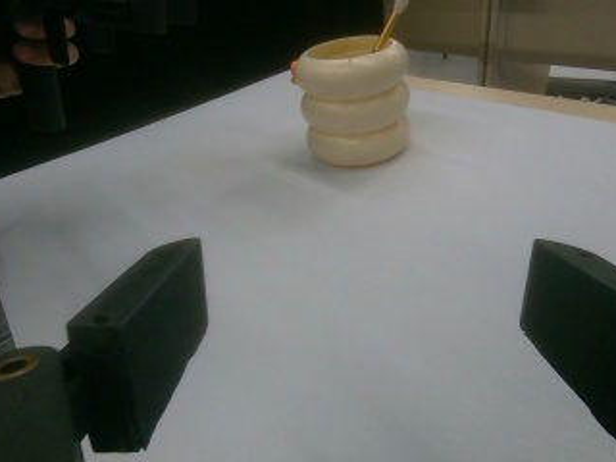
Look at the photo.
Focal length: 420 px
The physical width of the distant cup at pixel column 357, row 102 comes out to 9.7 cm.
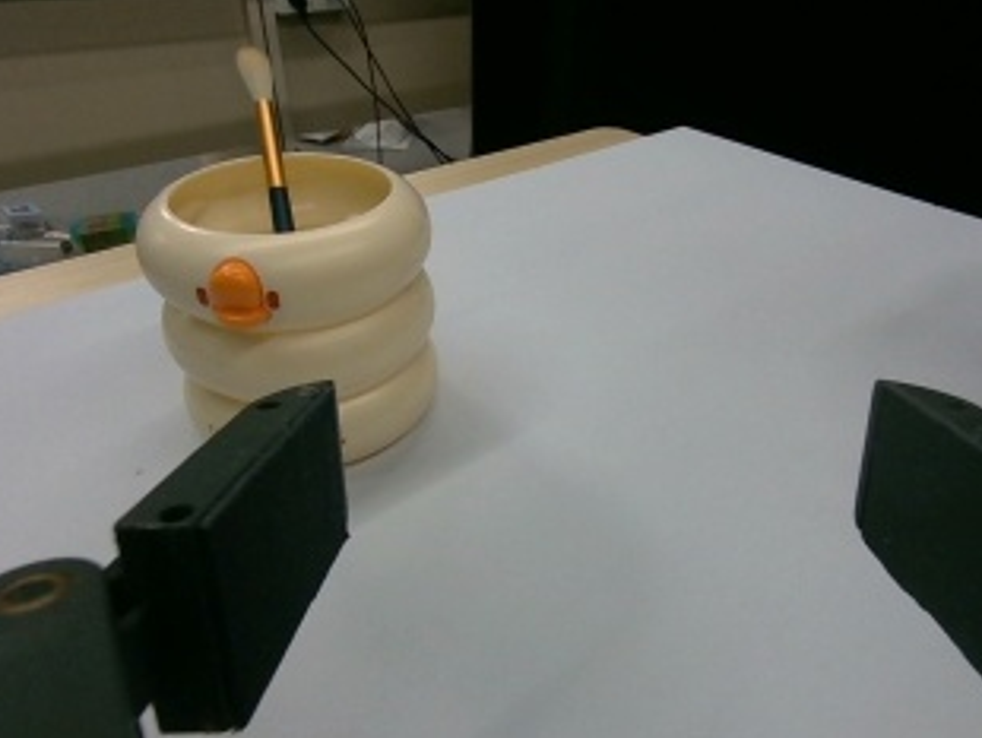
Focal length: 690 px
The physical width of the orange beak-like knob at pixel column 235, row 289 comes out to 2.1 cm.
